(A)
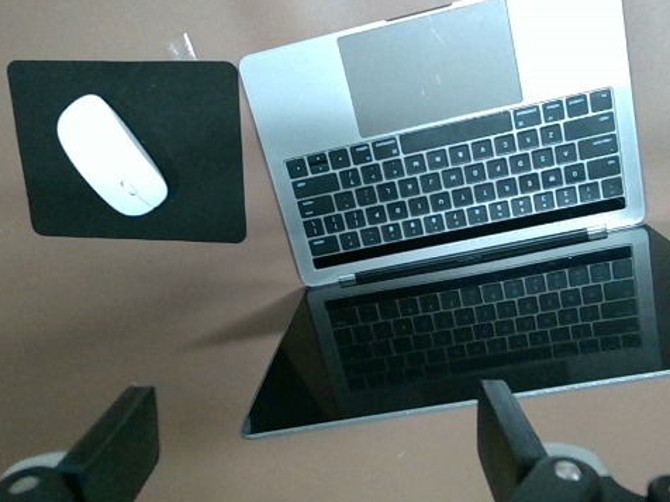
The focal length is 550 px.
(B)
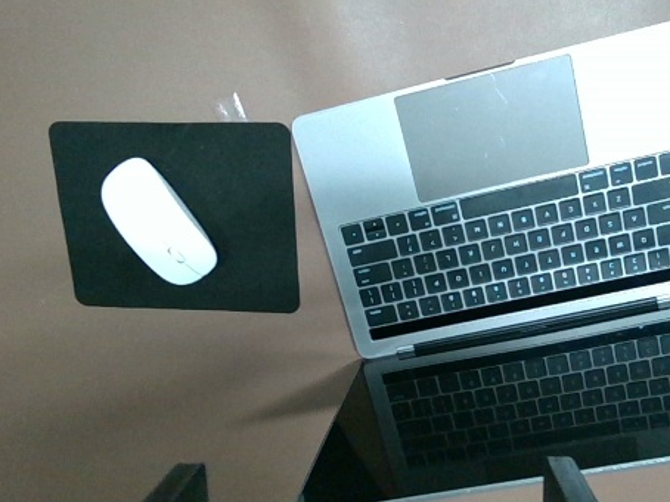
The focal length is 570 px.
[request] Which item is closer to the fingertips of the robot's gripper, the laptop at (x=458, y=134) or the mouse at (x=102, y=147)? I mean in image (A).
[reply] The laptop.
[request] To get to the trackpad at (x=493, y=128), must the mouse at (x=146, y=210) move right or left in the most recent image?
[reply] Right.
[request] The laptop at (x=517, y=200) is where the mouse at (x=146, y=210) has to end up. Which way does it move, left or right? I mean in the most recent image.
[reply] Right.
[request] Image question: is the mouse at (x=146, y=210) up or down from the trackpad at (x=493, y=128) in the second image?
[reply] Down.
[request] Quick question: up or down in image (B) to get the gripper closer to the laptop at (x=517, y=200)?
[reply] Up.
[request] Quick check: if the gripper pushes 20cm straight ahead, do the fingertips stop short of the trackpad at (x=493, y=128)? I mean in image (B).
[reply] Yes.
